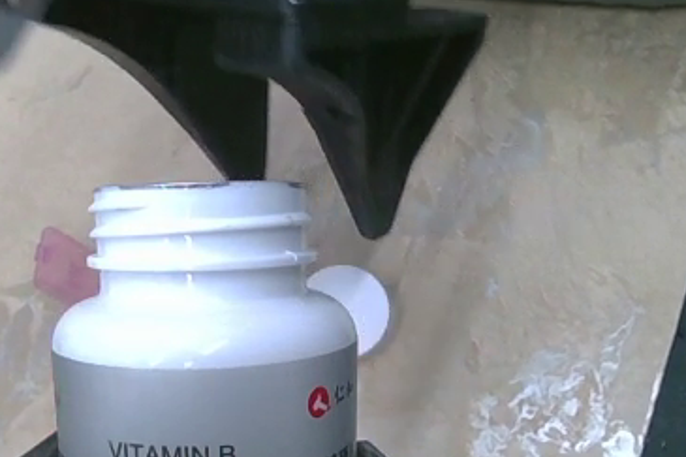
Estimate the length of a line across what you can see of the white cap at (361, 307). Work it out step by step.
True size ≈ 3.8 cm
Opposite edges: (331, 267), (382, 335)
Apparent size = sqrt((382 - 331)^2 + (335 - 267)^2) = 85 px
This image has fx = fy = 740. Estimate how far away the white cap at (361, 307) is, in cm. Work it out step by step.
Distance = focal length * true size / apparent size = 740 * 3.8 / 85 = 33.1 cm
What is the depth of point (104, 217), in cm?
11.1
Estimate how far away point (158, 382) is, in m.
0.102
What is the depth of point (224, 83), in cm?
25.7
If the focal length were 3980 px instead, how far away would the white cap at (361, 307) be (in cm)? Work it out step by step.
Distance = focal length * true size / apparent size = 3980 * 3.8 / 85 = 177.9 cm
